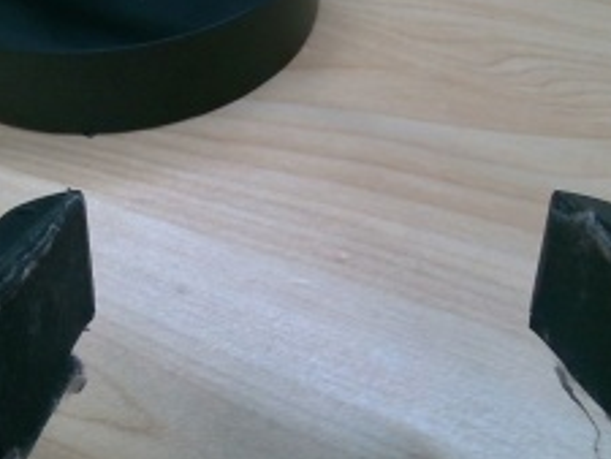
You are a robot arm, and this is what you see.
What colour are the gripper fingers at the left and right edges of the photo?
Black
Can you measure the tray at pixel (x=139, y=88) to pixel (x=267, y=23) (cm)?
Roughly 4.2 centimetres.
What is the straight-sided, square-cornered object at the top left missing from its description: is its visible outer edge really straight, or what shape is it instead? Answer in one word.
Curved
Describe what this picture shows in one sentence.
Two worn, dark gripper fingers are held open over a light wood-grain surface, with part of a dark, rounded tray-like object at the top left.
